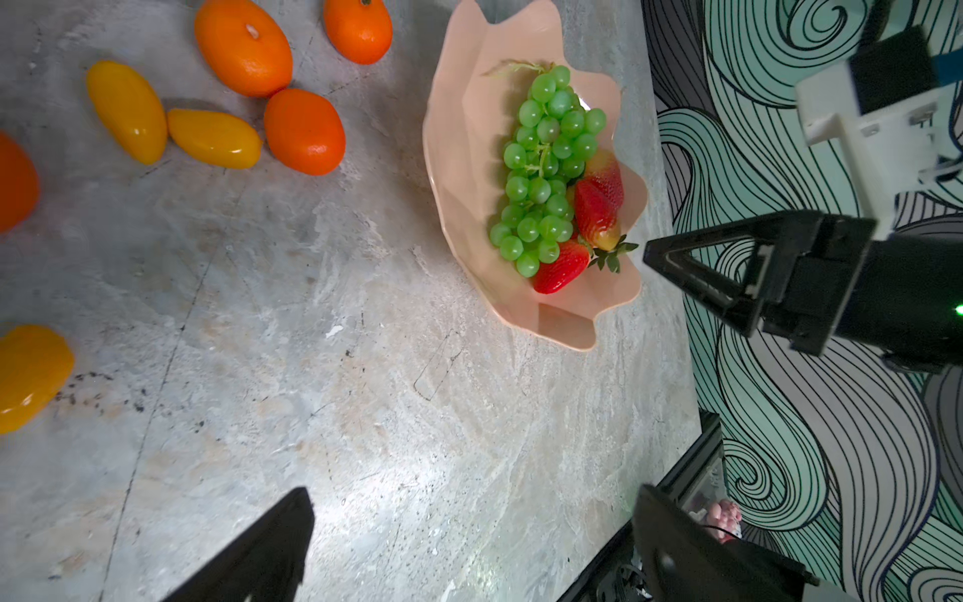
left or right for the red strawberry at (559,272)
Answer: right
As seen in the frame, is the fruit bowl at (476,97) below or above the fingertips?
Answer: above
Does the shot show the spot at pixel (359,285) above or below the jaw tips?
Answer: above
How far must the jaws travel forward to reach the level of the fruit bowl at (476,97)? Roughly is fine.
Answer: 24 cm
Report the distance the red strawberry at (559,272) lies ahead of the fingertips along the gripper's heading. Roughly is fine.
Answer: 20 cm
